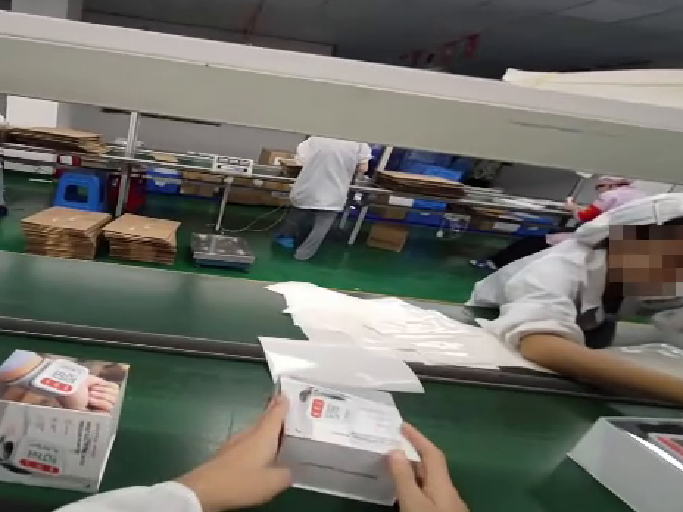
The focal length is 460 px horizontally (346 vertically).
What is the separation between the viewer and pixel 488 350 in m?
1.021

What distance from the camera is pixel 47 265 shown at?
2.585 metres

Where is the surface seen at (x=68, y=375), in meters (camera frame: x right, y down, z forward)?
(-0.252, 0.154, 0.390)

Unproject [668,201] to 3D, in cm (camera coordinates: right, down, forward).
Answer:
(59.2, -14.4, 113.8)

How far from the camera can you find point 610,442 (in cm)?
71.0

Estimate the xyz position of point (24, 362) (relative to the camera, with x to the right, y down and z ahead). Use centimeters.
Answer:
(-30.2, 14.2, 38.9)

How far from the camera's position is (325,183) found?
3.581 meters

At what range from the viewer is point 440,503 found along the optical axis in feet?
1.497

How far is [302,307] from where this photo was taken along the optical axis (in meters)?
0.996

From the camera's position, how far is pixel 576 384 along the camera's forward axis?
0.995m

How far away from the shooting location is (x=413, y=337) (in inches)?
38.44

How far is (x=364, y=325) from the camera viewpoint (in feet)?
3.193
